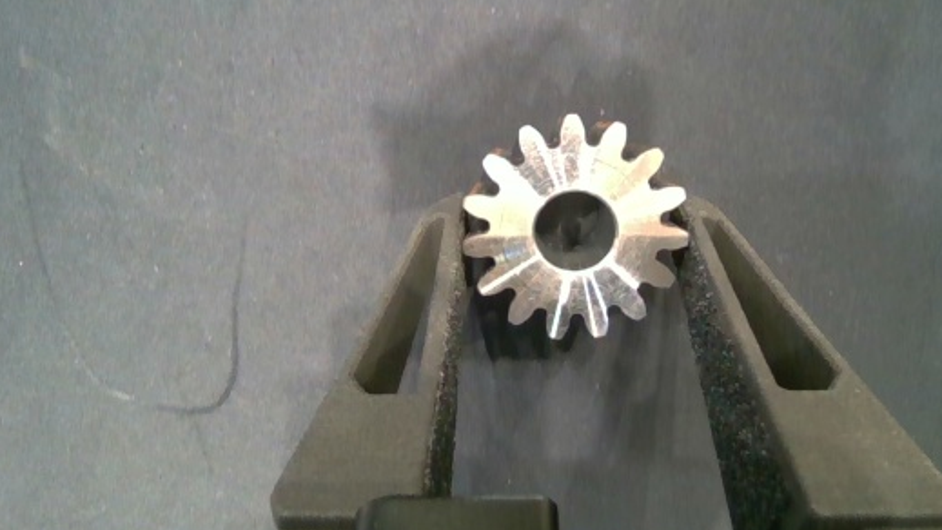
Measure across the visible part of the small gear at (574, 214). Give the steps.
Physical size ≈ 3.8 cm
Edges: (570, 115), (579, 314)
Size in pixels = √((579 - 570)² + (314 - 115)²) = 199 px
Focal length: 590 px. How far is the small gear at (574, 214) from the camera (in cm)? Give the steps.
Depth = focal length · physical size / size in pixels = 590 · 3.8 / 199 = 11.3 cm
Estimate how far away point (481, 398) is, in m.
0.143
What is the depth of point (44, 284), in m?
0.138
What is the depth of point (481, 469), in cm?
14.7
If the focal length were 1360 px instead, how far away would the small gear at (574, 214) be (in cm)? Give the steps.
Depth = focal length · physical size / size in pixels = 1360 · 3.8 / 199 = 26.0 cm
